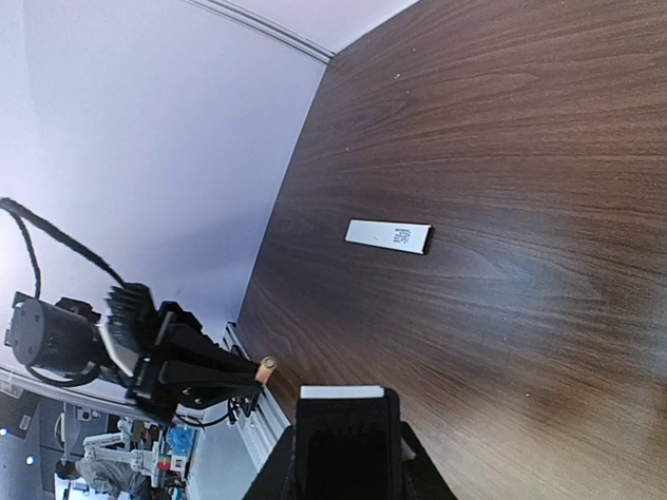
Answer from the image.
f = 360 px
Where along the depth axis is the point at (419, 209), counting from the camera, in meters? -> I'd estimate 0.363 m.
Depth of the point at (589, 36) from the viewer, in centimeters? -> The camera is 21.5 cm from the point at (589, 36).
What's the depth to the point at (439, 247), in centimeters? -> 32.2 cm, roughly.
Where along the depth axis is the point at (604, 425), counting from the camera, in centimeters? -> That's 15.0 cm.
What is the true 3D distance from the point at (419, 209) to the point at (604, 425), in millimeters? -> I get 268 mm.
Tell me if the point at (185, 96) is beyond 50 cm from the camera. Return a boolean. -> true
